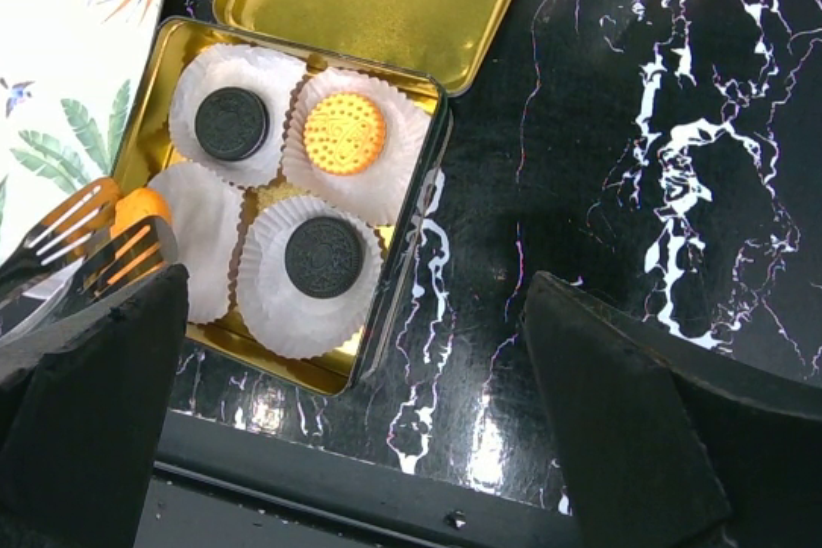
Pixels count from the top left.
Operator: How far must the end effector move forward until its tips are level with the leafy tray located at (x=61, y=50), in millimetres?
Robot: Close to 266 mm.
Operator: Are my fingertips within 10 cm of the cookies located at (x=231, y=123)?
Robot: No
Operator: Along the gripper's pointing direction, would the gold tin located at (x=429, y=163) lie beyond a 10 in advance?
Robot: No
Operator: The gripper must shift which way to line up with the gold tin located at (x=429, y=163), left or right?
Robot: From what I can see, right.
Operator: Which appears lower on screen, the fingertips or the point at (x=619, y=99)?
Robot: The fingertips are lower in the picture.
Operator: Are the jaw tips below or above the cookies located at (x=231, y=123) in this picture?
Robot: In the picture, the jaw tips are below the cookies located at (x=231, y=123).
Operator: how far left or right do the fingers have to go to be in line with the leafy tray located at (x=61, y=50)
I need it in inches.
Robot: Close to 8.0 in left.
